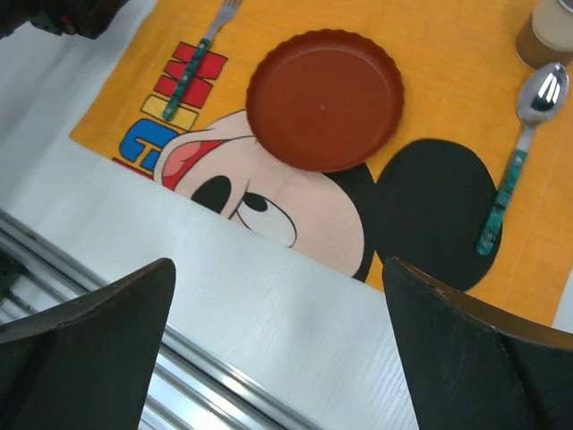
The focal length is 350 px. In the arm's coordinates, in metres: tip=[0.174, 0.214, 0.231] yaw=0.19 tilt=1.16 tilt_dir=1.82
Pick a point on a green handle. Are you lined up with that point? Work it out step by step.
Green handle: at (183, 82)
Spot straight below the gripper: (308, 297)
Gap right in the image ≈ -0.147 m
Gap up in the image ≈ 0.257 m
Image right, in the arm's axes = (cos(yaw), sin(yaw)) = (cos(0.19), sin(0.19)) = (0.982, 0.189)
Image up, in the arm's axes = (-sin(yaw), cos(yaw)) = (-0.189, 0.982)
Move = gap right × image right + gap up × image up = -0.147 × (0.982, 0.189) + 0.257 × (-0.189, 0.982) = (-0.193, 0.225) m
New position = tip + move = (0.174, 0.214) + (-0.193, 0.225) = (-0.019, 0.439) m
Length of the move = √((-0.193)² + 0.225²) = 0.296 m
Lined up (within 0.02 m)? 0.296 ≥ 0.02, so no
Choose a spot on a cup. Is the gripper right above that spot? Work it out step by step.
Cup: at (543, 42)
Spot straight below the gripper: (308, 297)
Gap right in the image ≈ 0.245 m
Gap up in the image ≈ 0.244 m
Image right, in the arm's axes = (cos(yaw), sin(yaw)) = (cos(0.19), sin(0.19)) = (0.982, 0.189)
Image up, in the arm's axes = (-sin(yaw), cos(yaw)) = (-0.189, 0.982)
Move = gap right × image right + gap up × image up = 0.245 × (0.982, 0.189) + 0.244 × (-0.189, 0.982) = (0.194, 0.286) m
New position = tip + move = (0.174, 0.214) + (0.194, 0.286) = (0.368, 0.500) m
Length of the move = √(0.194² + 0.286²) = 0.346 m
Lined up (within 0.02 m)? 0.346 ≥ 0.02, so no
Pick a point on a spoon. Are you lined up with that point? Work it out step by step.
Spoon: at (542, 98)
Spot straight below the gripper: (308, 297)
Gap right in the image ≈ 0.243 m
Gap up in the image ≈ 0.193 m
Image right, in the arm's axes = (cos(yaw), sin(yaw)) = (cos(0.19), sin(0.19)) = (0.982, 0.189)
Image up, in the arm's axes = (-sin(yaw), cos(yaw)) = (-0.189, 0.982)
Move = gap right × image right + gap up × image up = 0.243 × (0.982, 0.189) + 0.193 × (-0.189, 0.982) = (0.202, 0.235) m
New position = tip + move = (0.174, 0.214) + (0.202, 0.235) = (0.376, 0.449) m
Length of the move = √(0.202² + 0.235²) = 0.310 m
Lined up (within 0.02 m)? 0.310 ≥ 0.02, so no
